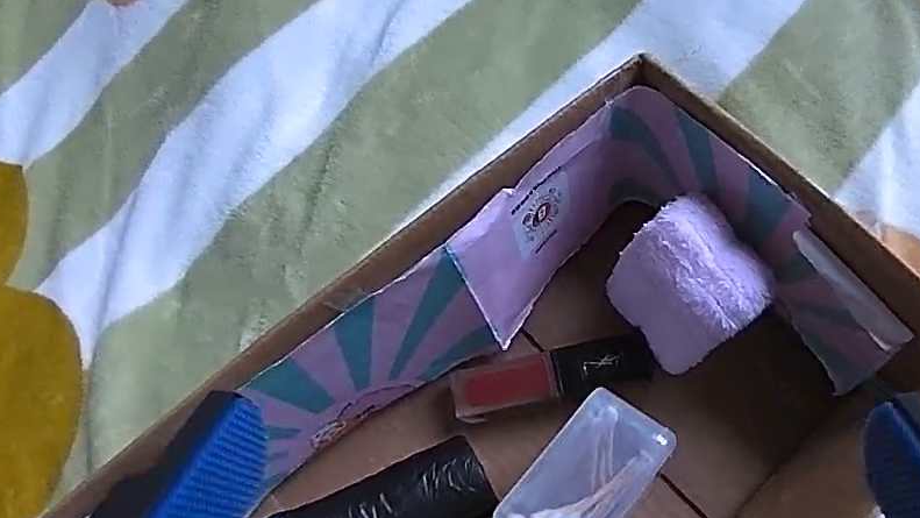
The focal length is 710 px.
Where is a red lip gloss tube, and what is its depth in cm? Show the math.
Position in the image: (490, 388)
Edges: (454, 397), (648, 349)
Size in the image = √((648 − 454)² + (397 − 349)²) = 200 px
True size ≈ 8.1 cm
Depth = focal length × true size / size in the image = 710 × 8.1 / 200 = 28.8 cm
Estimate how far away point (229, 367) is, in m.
0.201
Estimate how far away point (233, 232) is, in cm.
32.4
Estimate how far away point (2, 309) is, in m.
0.302
